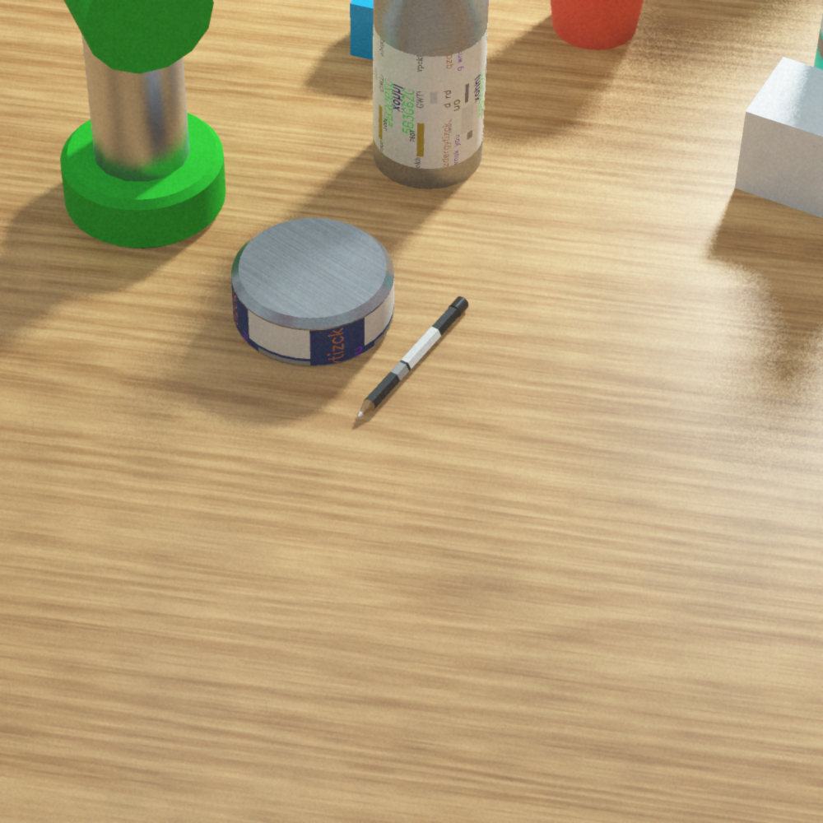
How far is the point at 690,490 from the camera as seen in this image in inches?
46.61

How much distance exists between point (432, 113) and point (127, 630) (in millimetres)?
353

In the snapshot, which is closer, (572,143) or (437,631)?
(437,631)

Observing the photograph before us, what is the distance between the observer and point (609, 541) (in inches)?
45.68

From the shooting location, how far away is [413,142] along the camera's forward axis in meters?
1.32

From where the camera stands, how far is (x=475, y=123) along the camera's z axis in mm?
1324

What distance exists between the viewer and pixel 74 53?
142.2cm

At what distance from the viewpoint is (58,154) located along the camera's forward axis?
135.7 centimetres

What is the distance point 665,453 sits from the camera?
1201 millimetres

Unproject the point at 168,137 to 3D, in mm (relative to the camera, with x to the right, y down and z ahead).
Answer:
(-130, -146, 1274)

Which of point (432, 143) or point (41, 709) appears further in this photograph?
point (432, 143)

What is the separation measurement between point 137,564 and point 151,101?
0.849 ft

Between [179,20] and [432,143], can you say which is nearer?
[179,20]

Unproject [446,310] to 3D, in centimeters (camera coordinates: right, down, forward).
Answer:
(1.8, -5.3, 126.1)

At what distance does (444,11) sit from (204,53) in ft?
0.71

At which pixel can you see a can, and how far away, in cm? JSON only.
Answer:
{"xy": [313, 292], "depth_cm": 122.9}

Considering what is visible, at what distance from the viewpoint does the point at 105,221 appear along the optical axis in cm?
128.8

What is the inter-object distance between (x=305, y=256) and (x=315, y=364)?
5.9 cm
